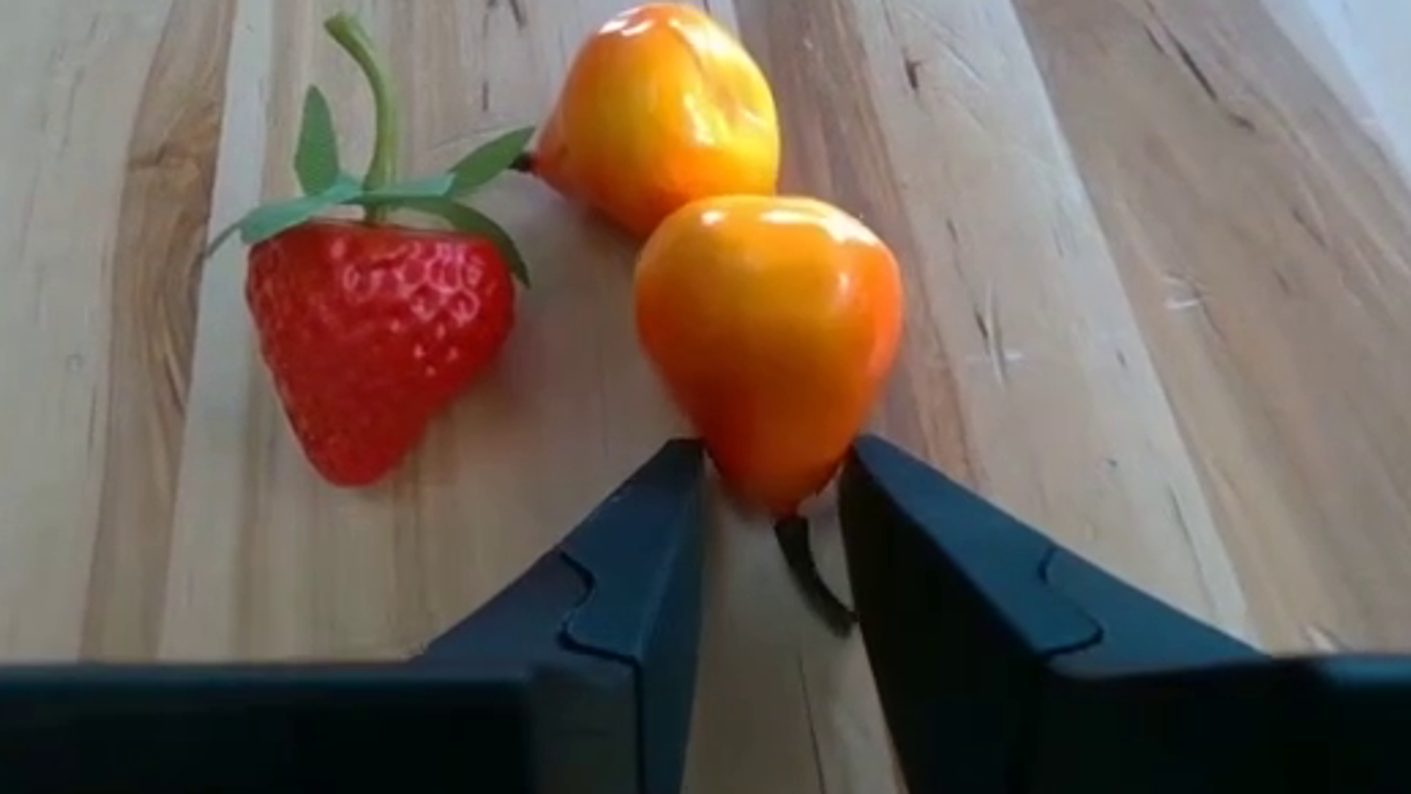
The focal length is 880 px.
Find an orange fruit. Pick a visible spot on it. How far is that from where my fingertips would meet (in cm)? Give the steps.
Where the fingertips would meet: pixel (787, 465), depth ≈ 10.9 cm
Orange fruit: pixel (659, 107), depth ≈ 10.7 cm
Forward = object depth − fingertip depth = 10.7 − 10.9 = -0.2 cm
Right of the fingertips ≈ -1.6 cm
Down from the fingertips ≈ -4.4 cm
Total distance = √(forward² + right² + down²) = √((-0.2)² + (-1.6)² + (-4.4)²) = 4.7 cm
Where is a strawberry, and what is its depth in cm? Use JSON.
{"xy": [377, 339], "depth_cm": 9.9}
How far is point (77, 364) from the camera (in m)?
0.13
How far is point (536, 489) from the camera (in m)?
0.12
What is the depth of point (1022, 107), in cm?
13.1
